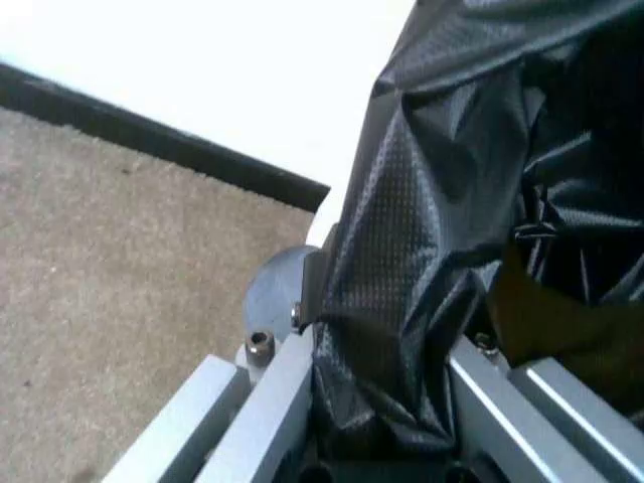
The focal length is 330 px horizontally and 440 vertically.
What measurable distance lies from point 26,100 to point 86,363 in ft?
0.853

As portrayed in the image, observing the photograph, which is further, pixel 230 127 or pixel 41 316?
pixel 230 127

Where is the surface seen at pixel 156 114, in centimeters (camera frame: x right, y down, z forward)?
(-21.5, -12.8, 42.7)

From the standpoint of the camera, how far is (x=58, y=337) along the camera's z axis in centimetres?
34.8

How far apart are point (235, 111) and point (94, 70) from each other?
6.52 inches

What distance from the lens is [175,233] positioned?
1.464 feet

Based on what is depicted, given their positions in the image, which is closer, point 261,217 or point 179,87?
point 179,87

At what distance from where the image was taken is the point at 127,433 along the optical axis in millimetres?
345

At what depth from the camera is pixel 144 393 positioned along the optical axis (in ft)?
1.196

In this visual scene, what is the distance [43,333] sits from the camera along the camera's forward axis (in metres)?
0.343

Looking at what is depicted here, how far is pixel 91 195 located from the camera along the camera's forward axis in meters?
0.413

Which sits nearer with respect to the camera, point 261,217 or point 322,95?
point 322,95

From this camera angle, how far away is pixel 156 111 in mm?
423

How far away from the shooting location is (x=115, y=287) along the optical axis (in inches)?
15.34

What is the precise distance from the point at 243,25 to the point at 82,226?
0.268 meters

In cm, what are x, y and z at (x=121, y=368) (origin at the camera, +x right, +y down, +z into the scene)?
(-22.3, 10.6, 36.3)

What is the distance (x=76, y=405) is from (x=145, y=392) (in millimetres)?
63

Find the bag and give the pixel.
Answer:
[433, 253]
